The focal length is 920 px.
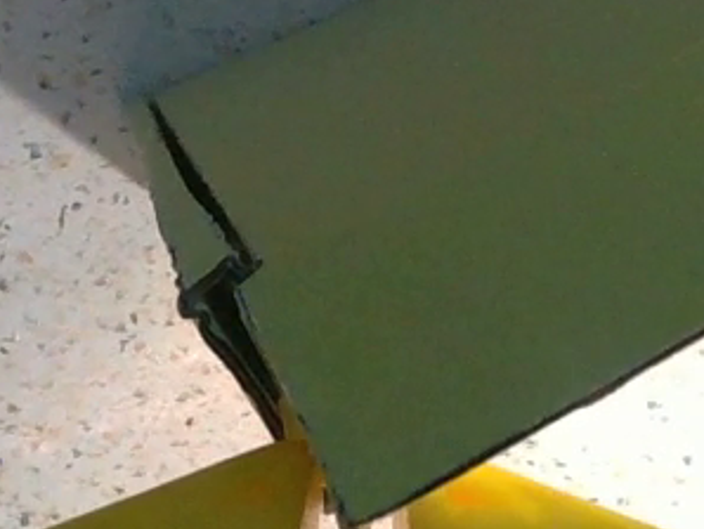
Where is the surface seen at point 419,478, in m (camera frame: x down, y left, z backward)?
(0.018, -0.006, -0.080)

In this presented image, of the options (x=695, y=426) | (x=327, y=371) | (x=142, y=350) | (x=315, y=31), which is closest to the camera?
(x=327, y=371)

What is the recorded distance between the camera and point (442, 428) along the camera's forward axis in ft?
0.26

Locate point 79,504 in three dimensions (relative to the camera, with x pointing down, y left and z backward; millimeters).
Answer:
(60, 69, -240)

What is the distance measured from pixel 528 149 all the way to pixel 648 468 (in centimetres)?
21.4

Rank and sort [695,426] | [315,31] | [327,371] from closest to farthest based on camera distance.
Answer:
1. [327,371]
2. [315,31]
3. [695,426]

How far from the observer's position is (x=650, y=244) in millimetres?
87

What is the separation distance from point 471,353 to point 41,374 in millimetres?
169

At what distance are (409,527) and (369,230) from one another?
3.1cm

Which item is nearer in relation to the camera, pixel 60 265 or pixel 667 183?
pixel 667 183

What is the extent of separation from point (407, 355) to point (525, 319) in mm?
11

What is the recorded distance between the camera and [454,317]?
0.09m

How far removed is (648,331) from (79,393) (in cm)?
17.8

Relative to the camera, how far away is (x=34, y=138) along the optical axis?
20.9 cm

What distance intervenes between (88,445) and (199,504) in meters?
0.17

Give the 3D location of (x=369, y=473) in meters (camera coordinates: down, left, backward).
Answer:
(0.017, -0.001, -0.078)

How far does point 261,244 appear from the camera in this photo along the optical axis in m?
0.10

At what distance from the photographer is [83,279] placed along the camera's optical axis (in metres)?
0.22

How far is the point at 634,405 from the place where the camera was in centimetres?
27.9

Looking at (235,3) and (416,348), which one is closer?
(416,348)

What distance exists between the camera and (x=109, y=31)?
207 mm

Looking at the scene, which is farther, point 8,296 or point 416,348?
point 8,296

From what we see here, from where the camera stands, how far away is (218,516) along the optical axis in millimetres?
77
